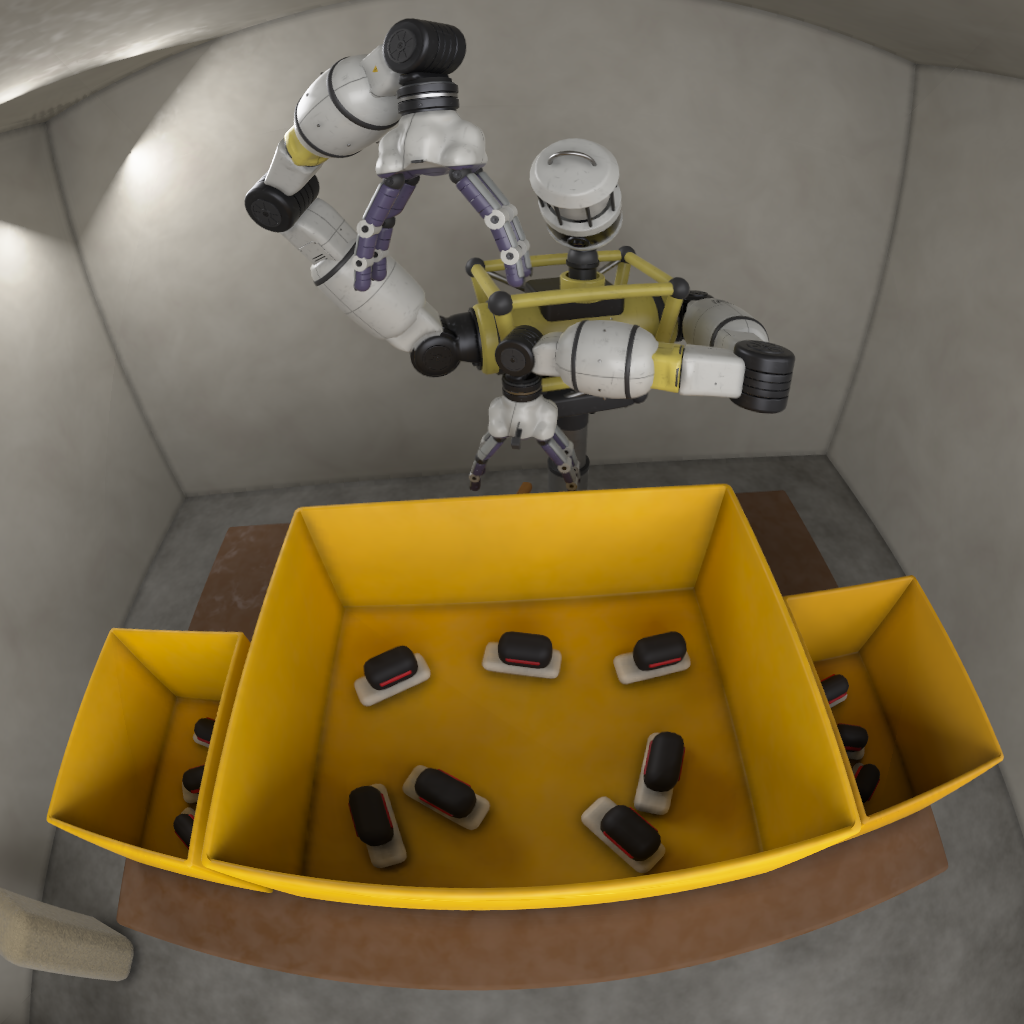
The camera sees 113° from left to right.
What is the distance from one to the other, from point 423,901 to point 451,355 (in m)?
1.06

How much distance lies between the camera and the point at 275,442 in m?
2.58

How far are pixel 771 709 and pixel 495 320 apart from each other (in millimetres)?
972

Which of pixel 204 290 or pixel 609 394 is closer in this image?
pixel 609 394

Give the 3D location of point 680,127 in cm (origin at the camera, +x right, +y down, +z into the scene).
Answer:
(67.5, -154.1, 160.2)

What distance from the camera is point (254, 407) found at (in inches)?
95.06

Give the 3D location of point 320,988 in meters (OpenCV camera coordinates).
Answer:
(-0.596, 1.484, 1.047)

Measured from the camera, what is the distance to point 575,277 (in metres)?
1.08

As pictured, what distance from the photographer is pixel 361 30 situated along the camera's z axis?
1.28m

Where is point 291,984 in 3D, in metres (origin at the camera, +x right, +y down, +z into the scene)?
(-0.697, 1.493, 1.044)

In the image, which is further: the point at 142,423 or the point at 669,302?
the point at 142,423

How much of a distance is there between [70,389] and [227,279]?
0.93 metres

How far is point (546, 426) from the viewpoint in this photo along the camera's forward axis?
1.07 metres

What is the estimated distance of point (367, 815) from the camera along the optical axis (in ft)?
2.42

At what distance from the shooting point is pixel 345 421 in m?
2.52

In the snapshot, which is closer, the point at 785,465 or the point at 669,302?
the point at 669,302

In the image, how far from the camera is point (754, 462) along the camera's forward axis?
2774mm

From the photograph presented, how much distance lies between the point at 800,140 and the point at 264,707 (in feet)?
8.74

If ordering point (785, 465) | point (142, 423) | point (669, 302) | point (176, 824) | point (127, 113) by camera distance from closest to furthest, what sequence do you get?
point (176, 824)
point (669, 302)
point (127, 113)
point (142, 423)
point (785, 465)

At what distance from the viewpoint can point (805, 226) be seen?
6.119ft

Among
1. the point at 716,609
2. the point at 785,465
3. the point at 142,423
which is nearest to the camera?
the point at 716,609

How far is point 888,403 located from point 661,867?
2.50m

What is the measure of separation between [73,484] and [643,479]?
9.444 feet
